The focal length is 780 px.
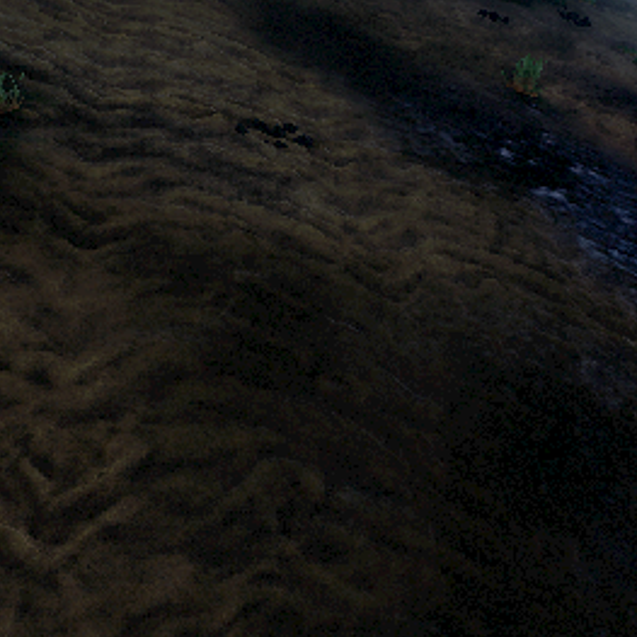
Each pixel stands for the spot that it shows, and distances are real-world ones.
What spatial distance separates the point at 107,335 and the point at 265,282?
823mm

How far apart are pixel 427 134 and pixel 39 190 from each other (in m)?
3.31

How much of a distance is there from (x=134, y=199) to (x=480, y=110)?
423cm

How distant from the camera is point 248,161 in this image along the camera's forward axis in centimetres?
439

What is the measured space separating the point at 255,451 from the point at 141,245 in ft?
3.92

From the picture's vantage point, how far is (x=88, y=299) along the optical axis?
117 inches

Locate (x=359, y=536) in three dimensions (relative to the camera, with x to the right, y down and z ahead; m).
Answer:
(0.14, 0.72, 2.54)

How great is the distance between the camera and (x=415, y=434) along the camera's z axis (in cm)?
302

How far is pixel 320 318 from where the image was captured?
3.36 meters

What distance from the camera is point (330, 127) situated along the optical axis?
5350 millimetres

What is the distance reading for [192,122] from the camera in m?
4.63

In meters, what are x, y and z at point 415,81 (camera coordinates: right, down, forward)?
(0.88, -2.15, 7.03)

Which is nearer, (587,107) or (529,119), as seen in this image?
(529,119)

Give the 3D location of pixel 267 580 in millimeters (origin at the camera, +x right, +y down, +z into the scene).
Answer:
(-152, 782, 2315)

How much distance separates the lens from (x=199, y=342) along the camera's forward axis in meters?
3.00

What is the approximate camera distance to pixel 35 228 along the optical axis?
10.4ft

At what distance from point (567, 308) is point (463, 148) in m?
2.17

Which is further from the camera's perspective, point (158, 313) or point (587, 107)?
point (587, 107)

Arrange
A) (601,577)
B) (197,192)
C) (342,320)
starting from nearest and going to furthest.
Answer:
1. (601,577)
2. (342,320)
3. (197,192)

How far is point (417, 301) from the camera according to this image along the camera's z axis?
377 cm

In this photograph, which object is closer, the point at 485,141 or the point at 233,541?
the point at 233,541

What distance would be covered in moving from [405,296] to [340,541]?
4.99ft

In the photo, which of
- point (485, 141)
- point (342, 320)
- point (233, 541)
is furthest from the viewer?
point (485, 141)
